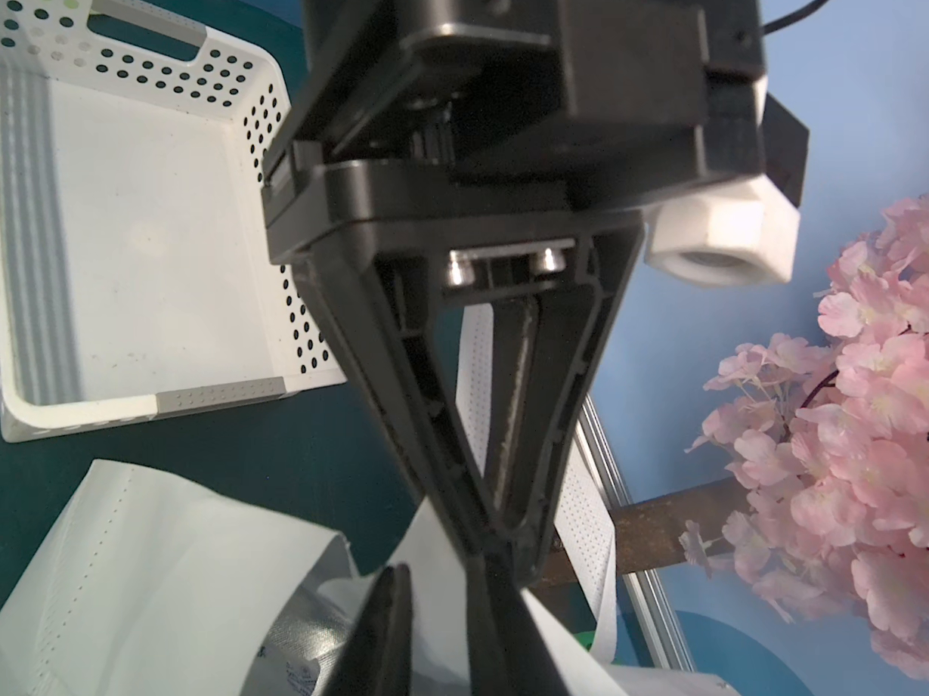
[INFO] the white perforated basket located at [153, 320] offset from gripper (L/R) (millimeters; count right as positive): -219
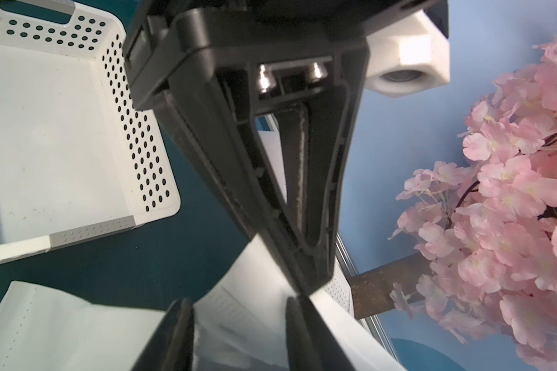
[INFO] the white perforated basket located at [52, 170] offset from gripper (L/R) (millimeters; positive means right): -232
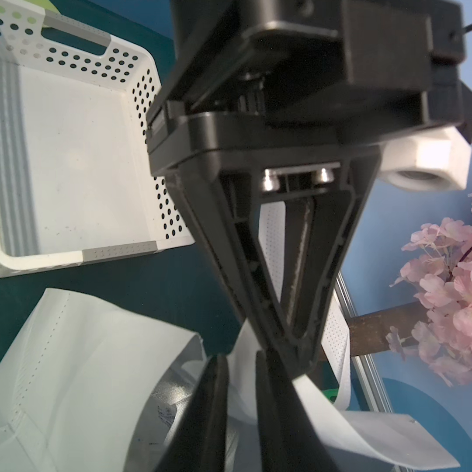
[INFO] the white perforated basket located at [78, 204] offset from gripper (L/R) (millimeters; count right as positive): -214
